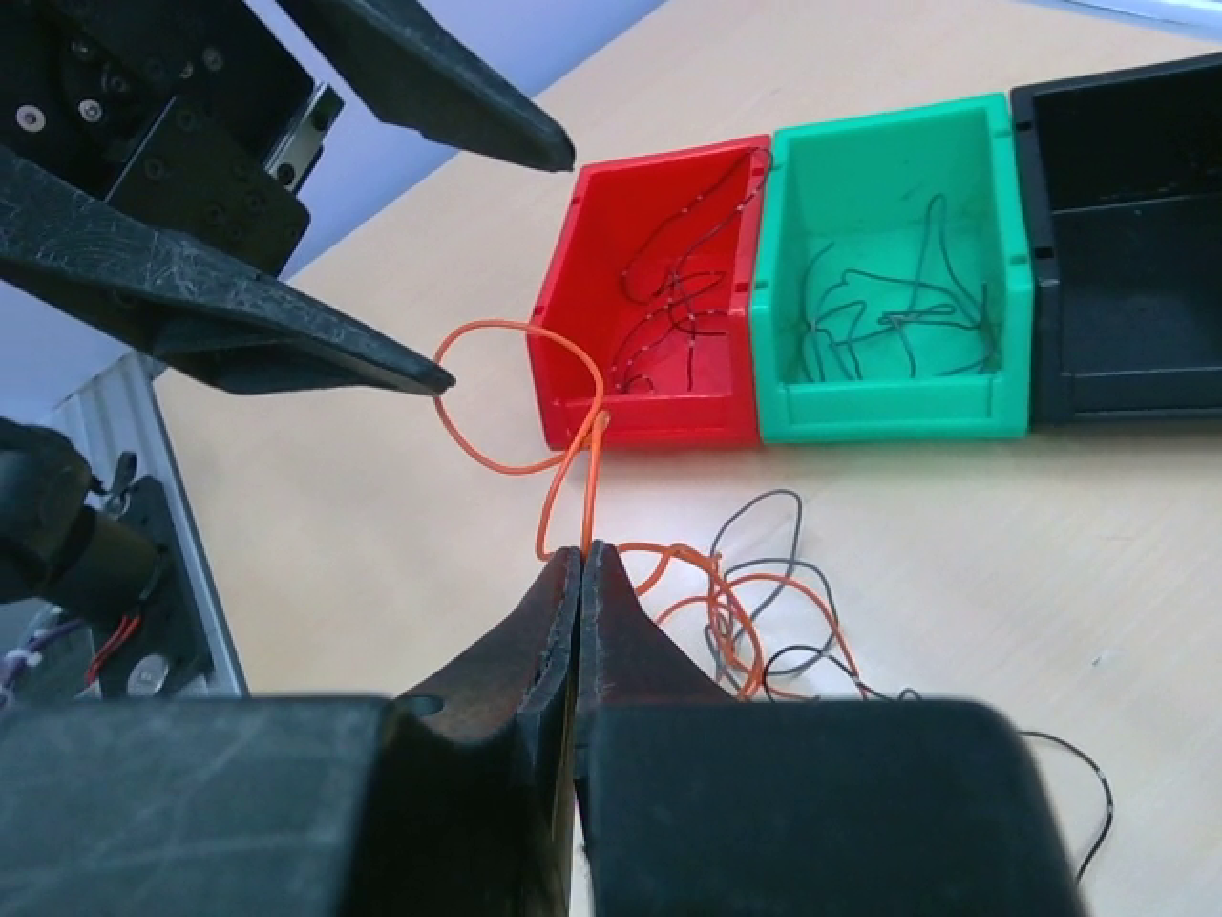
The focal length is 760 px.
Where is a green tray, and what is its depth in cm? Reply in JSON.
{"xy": [875, 344], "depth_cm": 41.5}
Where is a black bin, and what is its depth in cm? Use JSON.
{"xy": [1117, 148], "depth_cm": 38.3}
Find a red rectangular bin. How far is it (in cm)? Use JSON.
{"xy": [646, 287], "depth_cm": 50.1}
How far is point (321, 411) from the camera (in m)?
0.551
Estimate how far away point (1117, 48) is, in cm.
48.0
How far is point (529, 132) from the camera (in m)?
0.188
